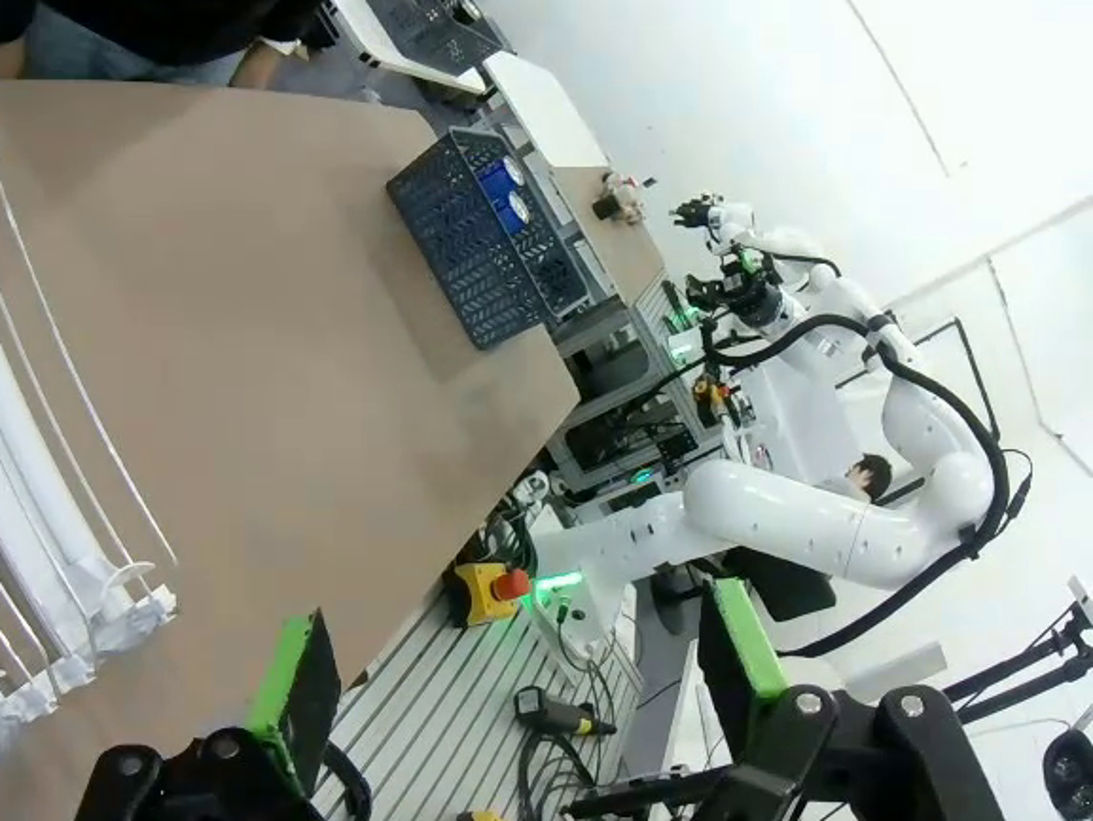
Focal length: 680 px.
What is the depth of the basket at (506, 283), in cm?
93.5
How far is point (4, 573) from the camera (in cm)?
32.6
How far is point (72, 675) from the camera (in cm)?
33.1
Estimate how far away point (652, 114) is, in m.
4.275
